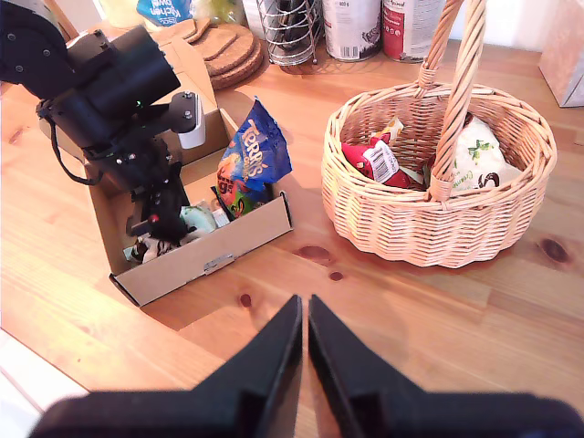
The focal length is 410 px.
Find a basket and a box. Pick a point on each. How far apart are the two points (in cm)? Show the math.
Basket: at (441, 227), depth ≈ 37.0 cm
Box: at (562, 57), depth ≈ 56.7 cm
Offset in the image plane ≈ 33.0 cm
Depth offset = 56.7 − 37.0 = 19.7 cm
Straight-line distance = √(offset in the image plane² + depth offset²) = √(33.0² + 19.7²) = 38.4 cm
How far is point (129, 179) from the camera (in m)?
0.392
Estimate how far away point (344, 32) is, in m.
0.665
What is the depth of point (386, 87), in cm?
66.2
